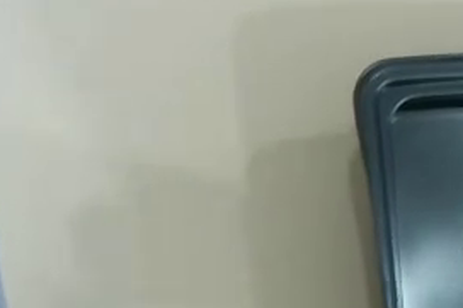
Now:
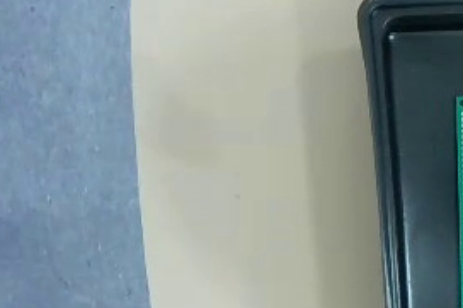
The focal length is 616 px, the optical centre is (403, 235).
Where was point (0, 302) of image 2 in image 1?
out of view
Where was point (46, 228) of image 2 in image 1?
out of view
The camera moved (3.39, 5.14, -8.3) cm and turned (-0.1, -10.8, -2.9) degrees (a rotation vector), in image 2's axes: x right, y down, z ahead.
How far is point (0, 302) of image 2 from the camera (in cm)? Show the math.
In image 1: out of view, so can't triangulate
Depth: about 113.5 cm
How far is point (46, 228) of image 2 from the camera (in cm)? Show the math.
In image 1: out of view, so can't triangulate
Depth: about 110.6 cm
